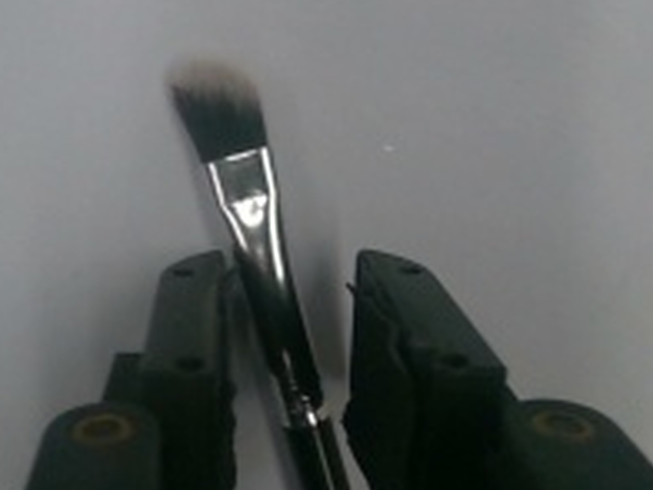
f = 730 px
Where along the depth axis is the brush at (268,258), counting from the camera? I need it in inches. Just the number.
3.8

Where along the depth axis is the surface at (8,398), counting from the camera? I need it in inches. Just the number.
4.0

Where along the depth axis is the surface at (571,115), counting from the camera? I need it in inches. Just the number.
4.8

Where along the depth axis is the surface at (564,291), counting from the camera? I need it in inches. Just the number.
4.9

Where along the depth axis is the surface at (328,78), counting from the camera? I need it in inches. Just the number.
4.3

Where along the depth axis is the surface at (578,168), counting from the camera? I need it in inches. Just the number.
4.8

